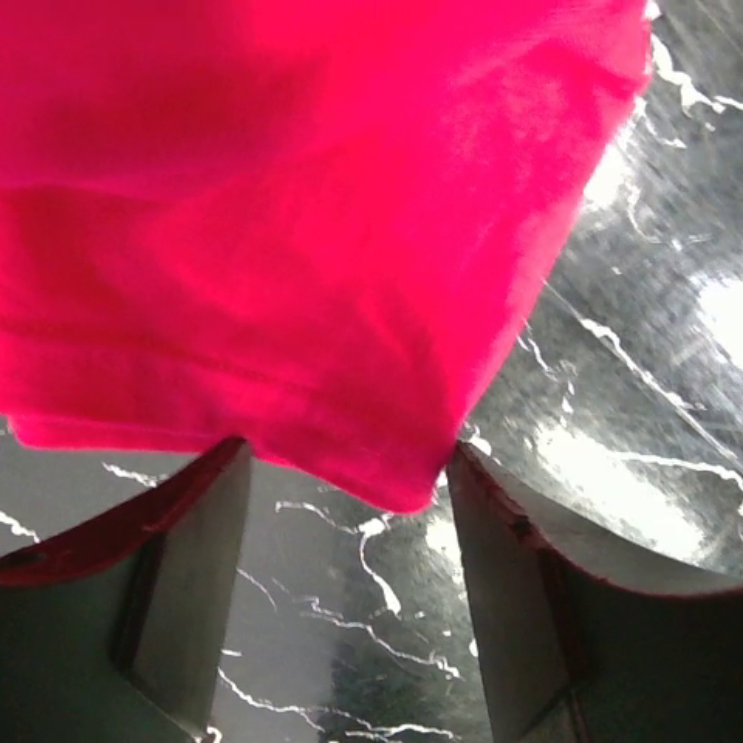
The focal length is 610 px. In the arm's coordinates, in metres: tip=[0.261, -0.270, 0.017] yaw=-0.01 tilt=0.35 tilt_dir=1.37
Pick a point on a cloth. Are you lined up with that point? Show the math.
Cloth: pixel (160, 225)
Spot straight below the gripper: (349, 455)
Error right in the image ≈ -0.037 m
Error up in the image ≈ 0.059 m
Image right, in the arm's axes = (cos(yaw), sin(yaw)) = (cos(-0.01), sin(-0.01)) = (1.000, -0.010)
Image up, in the arm's axes = (-sin(yaw), cos(yaw)) = (0.010, 1.000)
Move = error right × image right + error up × image up = -0.037 × (1.000, -0.010) + 0.059 × (0.010, 1.000) = (-0.036, 0.059) m
New position = tip + move = (0.261, -0.270) + (-0.036, 0.059) = (0.225, -0.211) m
Length of the move = √((-0.036)² + 0.059²) = 0.069 m
Lined up (within 0.02 m)? 0.069 ≥ 0.02, so no
